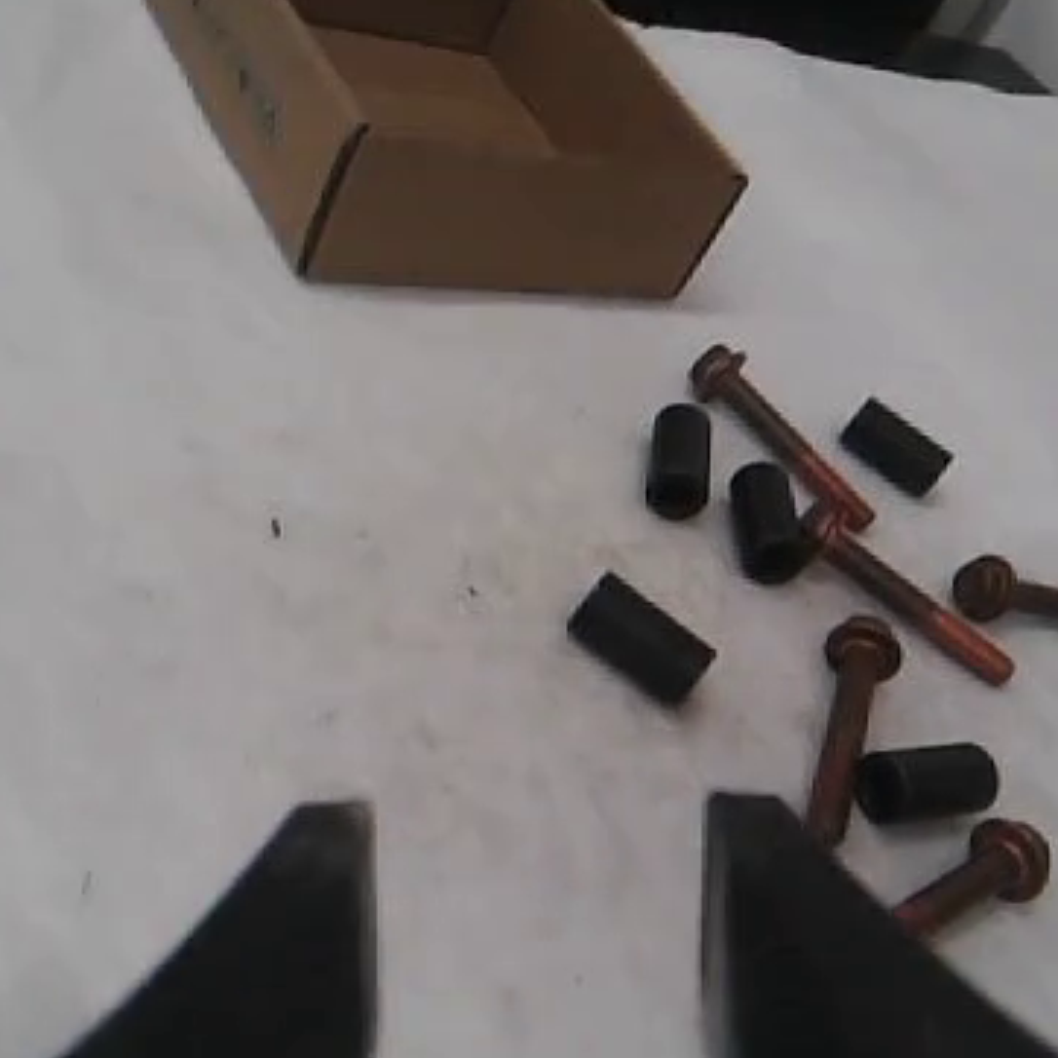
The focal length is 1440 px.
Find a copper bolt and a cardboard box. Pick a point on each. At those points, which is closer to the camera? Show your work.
Copper bolt: pixel (717, 369), depth ≈ 45.0 cm
Cardboard box: pixel (472, 92), depth ≈ 54.5 cm
Compare the depths: 45.0 < 54.5
Answer: copper bolt
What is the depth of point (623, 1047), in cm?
27.6
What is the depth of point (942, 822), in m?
0.360
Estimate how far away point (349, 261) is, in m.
0.410
